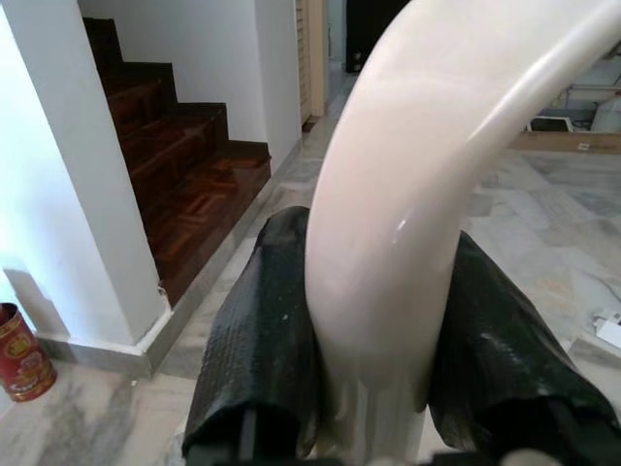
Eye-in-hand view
1. What's the camera depth reading for point (153, 441)? I need it in inches.
32.8
2. Where along the depth axis is point (39, 106), counting from the camera? I need it in inches.
25.1
3. camera to point (80, 355) distance pls
I need it in inches.
38.7
4. camera to point (95, 324) distance pls
I need it in inches.
35.8
5. How much distance separates the camera from point (179, 289)? I need it in inches.
42.0
6. Report the depth value at point (81, 378). I need it in inches.
38.3
